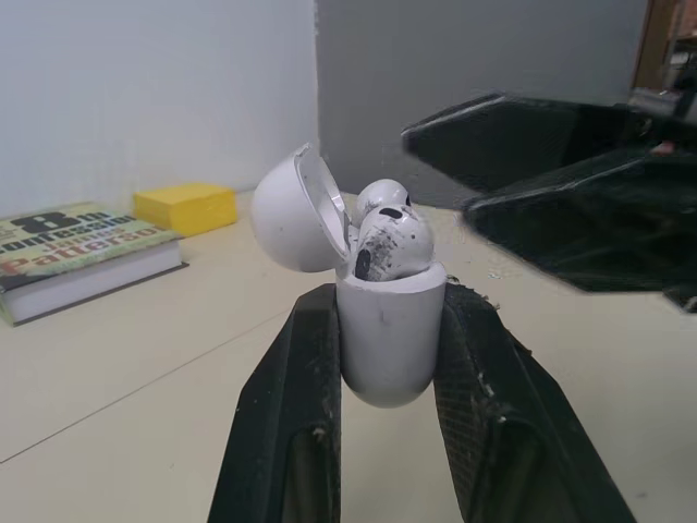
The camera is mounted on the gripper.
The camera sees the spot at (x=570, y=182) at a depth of 7.5cm.
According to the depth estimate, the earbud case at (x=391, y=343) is 7.4cm from the camera.
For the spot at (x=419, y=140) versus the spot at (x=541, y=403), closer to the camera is the spot at (x=541, y=403).
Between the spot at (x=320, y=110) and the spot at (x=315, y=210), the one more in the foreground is the spot at (x=315, y=210).
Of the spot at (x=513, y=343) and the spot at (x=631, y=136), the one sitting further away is the spot at (x=631, y=136).
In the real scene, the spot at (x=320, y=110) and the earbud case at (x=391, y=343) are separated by 84.3cm, point to point.
